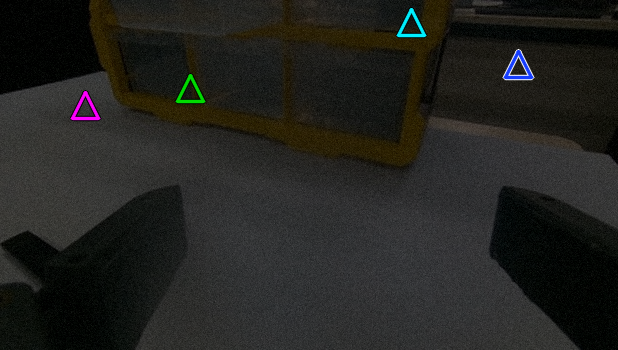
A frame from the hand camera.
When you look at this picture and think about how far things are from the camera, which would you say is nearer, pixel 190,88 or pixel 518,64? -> pixel 190,88
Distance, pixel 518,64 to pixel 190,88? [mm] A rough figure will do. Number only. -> 1239
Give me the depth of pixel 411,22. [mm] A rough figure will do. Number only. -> 242
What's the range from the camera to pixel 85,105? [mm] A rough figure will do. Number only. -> 442
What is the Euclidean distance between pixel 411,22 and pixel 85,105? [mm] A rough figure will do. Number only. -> 441
